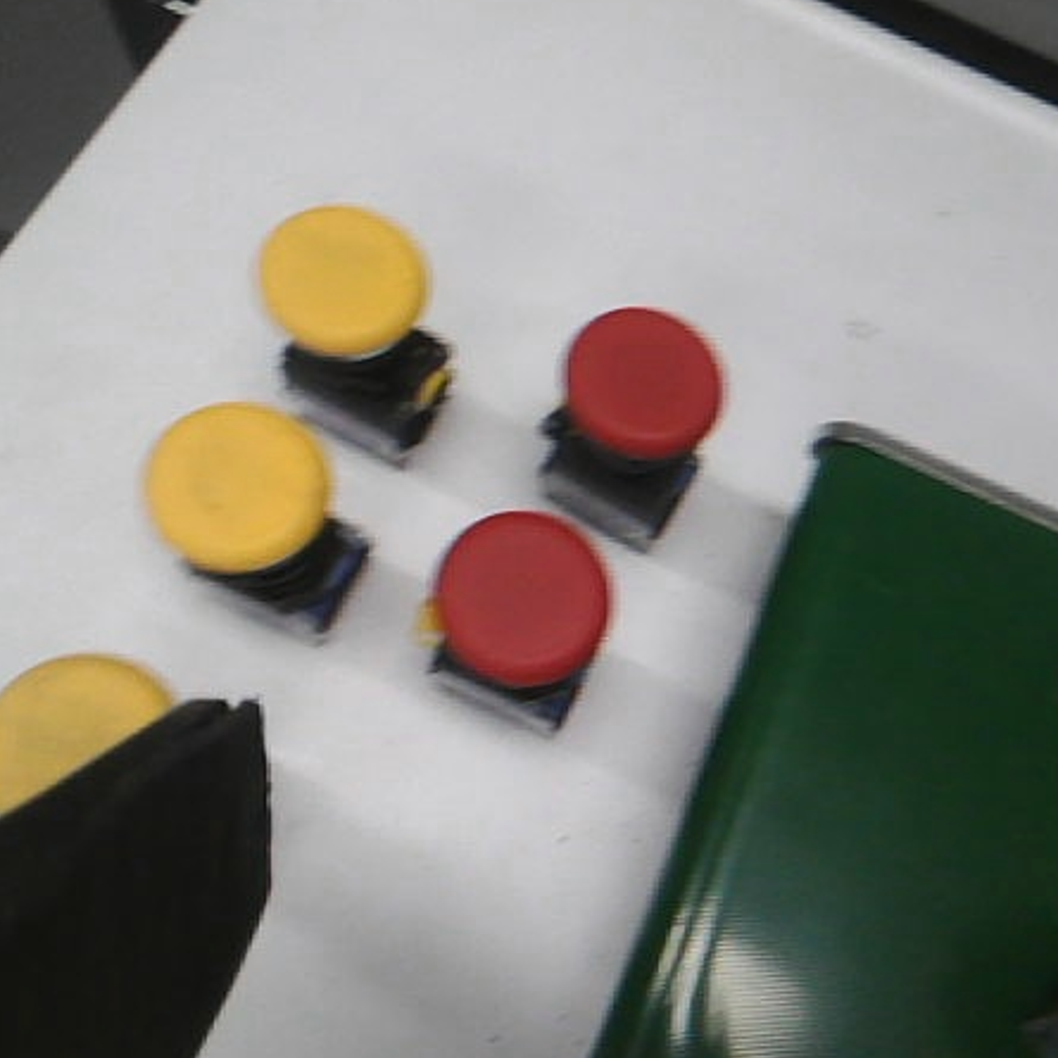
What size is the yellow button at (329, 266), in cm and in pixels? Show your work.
Physical size: about 3.8 cm
Edge pixels: (284, 221), (399, 336)
Apparent size = sqrt((399 - 284)^2 + (336 - 221)^2) = 163 px
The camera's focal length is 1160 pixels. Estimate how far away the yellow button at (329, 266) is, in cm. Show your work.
Depth = focal length * physical size / apparent size = 1160 * 3.8 / 163 = 27.0 cm
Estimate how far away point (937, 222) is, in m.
0.384
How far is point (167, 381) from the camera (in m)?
0.329
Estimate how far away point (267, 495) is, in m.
0.247
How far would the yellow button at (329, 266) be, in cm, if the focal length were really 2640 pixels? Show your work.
Depth = focal length * physical size / apparent size = 2640 * 3.8 / 163 = 61.5 cm
